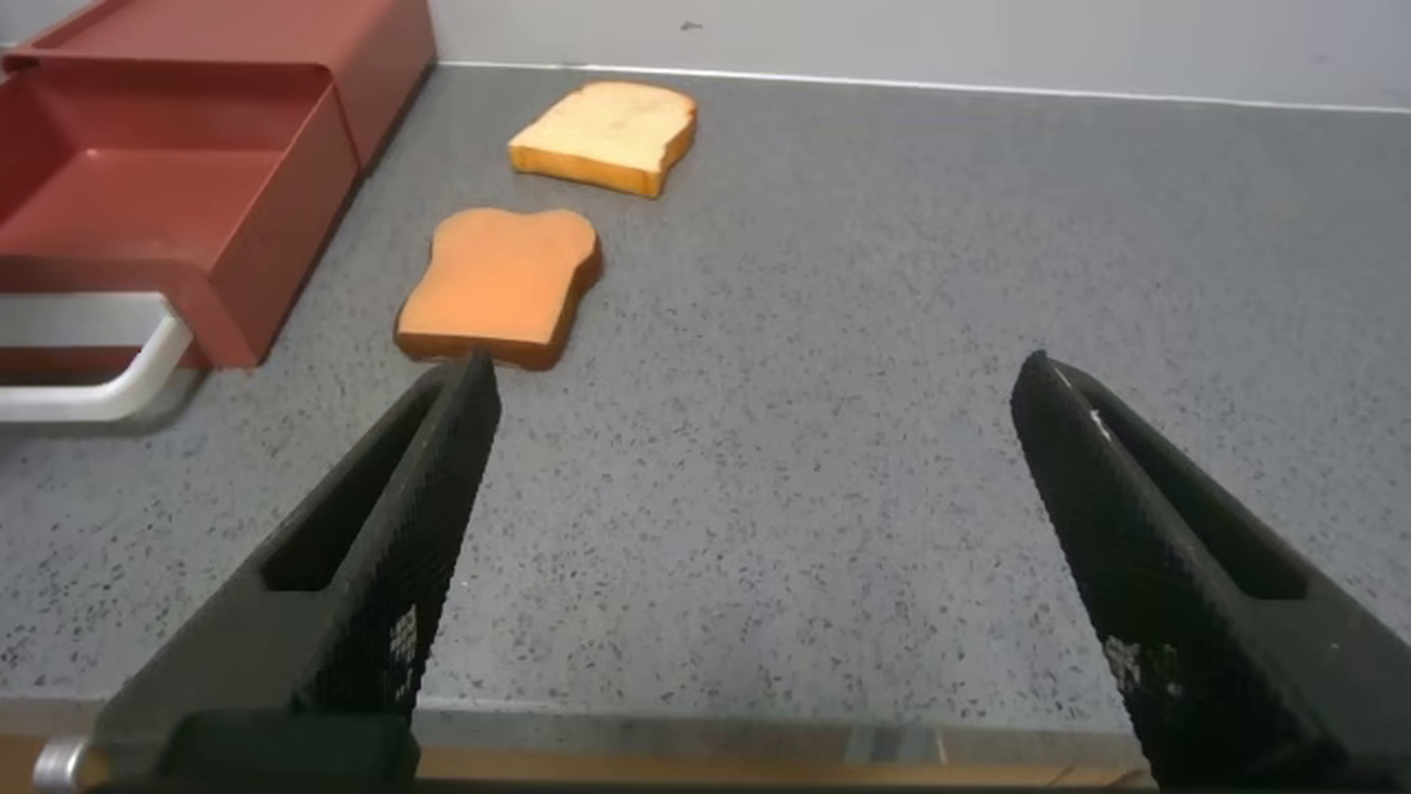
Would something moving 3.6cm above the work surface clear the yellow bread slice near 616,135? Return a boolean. true
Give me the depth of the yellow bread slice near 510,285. about 37.3cm
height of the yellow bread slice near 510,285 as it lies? about 2.5cm
